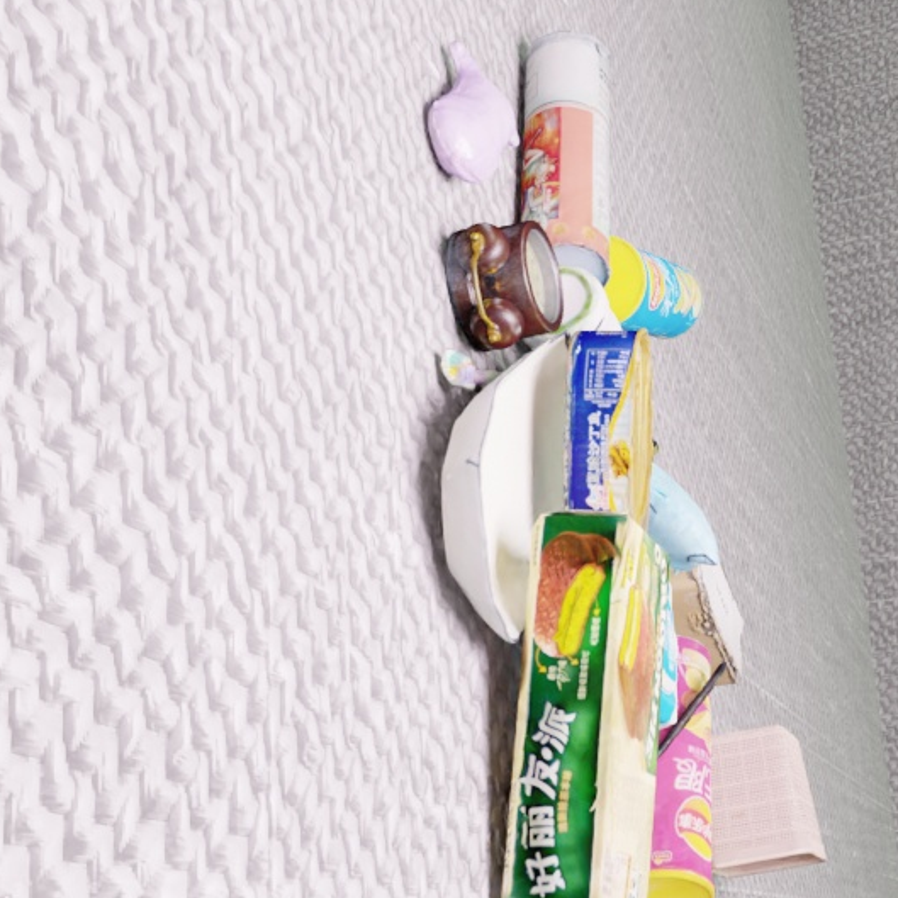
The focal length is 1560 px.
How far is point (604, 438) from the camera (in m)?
1.024
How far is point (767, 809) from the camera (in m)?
1.280
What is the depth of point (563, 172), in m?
1.157
